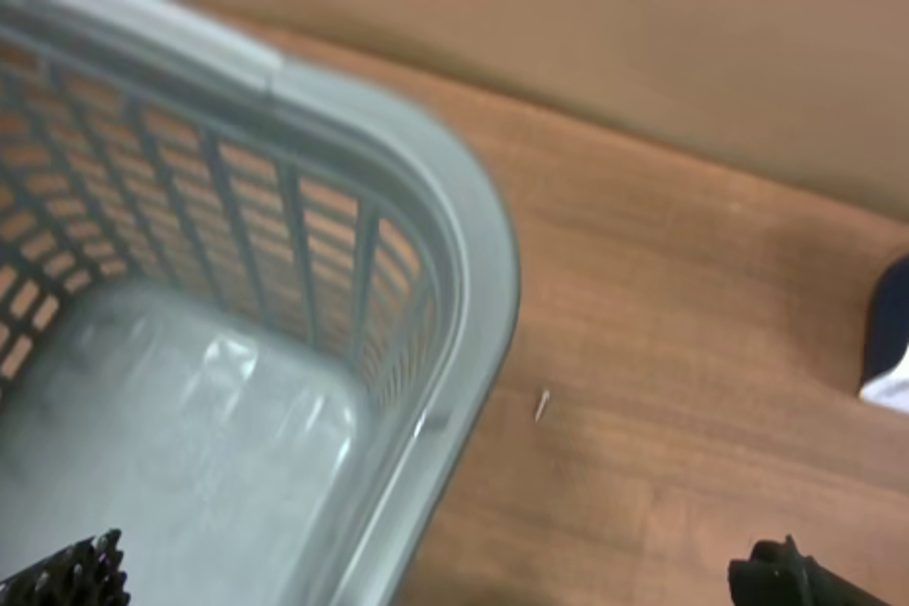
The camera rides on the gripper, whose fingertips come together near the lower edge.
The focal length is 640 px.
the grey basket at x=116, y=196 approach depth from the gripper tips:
270mm
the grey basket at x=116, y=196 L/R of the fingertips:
left
